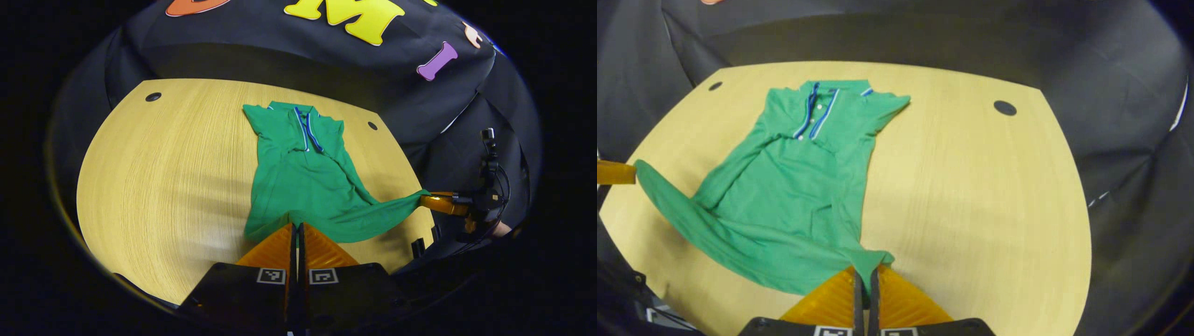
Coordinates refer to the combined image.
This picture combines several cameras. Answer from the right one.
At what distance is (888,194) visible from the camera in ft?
1.010

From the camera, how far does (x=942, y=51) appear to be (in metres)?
0.490

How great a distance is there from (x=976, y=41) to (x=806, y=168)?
48.0 cm

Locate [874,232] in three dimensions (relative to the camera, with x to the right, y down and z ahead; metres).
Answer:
(-0.025, 0.090, 0.271)

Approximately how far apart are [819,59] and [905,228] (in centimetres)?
58.0

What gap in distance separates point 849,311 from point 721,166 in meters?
0.348

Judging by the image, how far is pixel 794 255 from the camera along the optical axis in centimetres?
22.7

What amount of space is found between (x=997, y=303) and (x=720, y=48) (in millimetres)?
1044

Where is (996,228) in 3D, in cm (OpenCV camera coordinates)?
(13.6, 9.1, 27.5)

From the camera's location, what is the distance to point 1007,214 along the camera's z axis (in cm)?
28.9

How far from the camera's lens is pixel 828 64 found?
0.570 metres

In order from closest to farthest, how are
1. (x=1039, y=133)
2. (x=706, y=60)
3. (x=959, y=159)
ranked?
(x=959, y=159) → (x=1039, y=133) → (x=706, y=60)

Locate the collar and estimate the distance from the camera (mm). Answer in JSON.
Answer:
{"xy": [813, 111], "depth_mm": 417}

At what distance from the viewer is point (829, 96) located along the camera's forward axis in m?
0.448

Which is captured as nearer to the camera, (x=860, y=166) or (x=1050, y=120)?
(x=860, y=166)

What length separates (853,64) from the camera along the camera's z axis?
1.853ft

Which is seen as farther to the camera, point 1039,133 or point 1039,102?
point 1039,102

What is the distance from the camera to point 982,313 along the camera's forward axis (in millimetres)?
201
